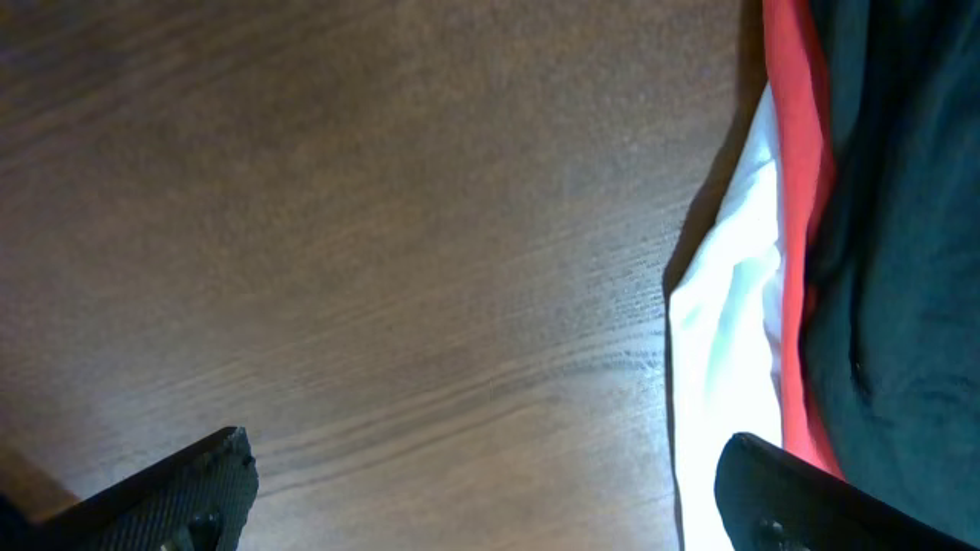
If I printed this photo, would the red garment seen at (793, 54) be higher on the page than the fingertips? yes
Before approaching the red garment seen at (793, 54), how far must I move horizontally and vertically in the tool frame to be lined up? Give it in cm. right by 10.8 centimeters, up by 6.9 centimeters
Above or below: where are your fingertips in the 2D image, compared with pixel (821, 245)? below
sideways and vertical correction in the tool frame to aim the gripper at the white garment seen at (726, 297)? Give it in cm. right by 10.3 centimeters, down by 2.7 centimeters
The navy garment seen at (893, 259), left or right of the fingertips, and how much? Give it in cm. right by 14.7 centimeters
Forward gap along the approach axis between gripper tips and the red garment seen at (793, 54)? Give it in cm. 11.8 centimeters
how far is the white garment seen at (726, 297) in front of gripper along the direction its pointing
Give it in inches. 4.6 inches
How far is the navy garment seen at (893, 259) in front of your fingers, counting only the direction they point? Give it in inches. 3.7 inches
